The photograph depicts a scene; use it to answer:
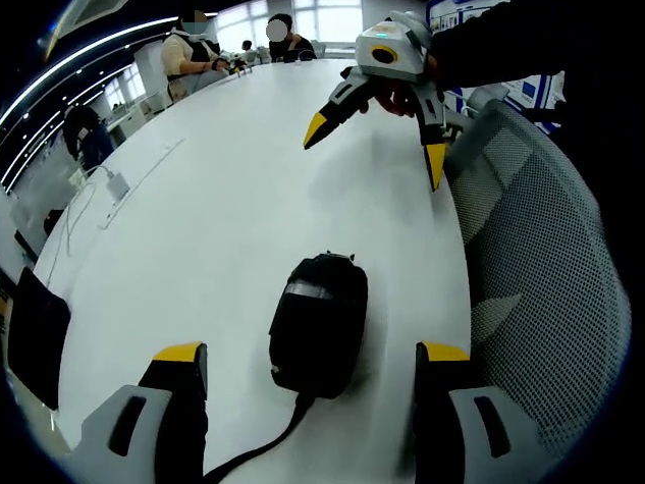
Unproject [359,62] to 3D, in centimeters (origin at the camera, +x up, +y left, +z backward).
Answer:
(20.4, -4.3, -18.0)

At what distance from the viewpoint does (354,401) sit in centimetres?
13.4

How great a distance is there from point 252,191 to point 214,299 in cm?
15.3

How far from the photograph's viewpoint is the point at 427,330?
6.48 inches

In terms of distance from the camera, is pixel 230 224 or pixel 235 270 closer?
pixel 235 270

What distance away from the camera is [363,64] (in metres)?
0.18

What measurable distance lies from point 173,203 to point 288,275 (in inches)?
9.27

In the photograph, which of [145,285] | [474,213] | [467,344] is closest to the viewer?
[467,344]

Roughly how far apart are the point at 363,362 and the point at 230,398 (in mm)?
116

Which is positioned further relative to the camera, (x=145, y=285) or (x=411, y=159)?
(x=411, y=159)

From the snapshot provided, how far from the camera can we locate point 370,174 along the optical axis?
286mm

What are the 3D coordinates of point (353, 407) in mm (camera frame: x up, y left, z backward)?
(-129, -25, -131)

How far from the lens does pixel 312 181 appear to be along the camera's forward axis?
0.918 ft

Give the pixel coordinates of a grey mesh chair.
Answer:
(527, 254)

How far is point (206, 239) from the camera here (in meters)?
0.23

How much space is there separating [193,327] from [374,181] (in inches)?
10.87

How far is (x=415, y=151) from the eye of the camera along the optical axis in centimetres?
32.8

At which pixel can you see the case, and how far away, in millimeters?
[318, 322], 87 millimeters

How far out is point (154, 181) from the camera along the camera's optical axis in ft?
1.08
